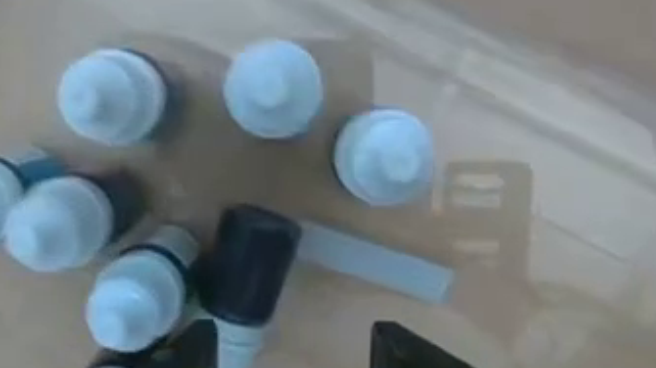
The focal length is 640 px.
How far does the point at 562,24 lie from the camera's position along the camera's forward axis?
5.97 inches

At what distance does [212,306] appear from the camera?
0.474 feet

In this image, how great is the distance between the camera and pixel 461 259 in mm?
159

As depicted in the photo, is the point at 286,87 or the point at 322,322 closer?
the point at 286,87

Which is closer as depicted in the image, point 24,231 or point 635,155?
point 24,231

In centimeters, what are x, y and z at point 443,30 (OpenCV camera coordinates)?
(2.5, -3.4, 15.0)

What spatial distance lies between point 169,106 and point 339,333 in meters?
0.071

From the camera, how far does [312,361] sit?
0.162 m

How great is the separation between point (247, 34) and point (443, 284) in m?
0.077

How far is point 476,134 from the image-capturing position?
154mm

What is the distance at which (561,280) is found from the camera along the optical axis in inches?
6.35

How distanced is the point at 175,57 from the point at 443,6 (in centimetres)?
6.2

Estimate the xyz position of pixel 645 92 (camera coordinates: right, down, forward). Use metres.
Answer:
(0.070, -0.020, 0.155)

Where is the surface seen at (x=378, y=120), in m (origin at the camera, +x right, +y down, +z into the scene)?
(0.008, -0.011, 0.112)

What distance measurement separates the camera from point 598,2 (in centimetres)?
15.1

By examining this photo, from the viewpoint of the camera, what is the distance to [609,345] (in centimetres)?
16.5

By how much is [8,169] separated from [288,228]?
0.205 ft

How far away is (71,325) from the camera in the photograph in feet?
0.515

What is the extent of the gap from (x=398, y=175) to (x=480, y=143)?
5.3 centimetres

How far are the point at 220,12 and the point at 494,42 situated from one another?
62mm
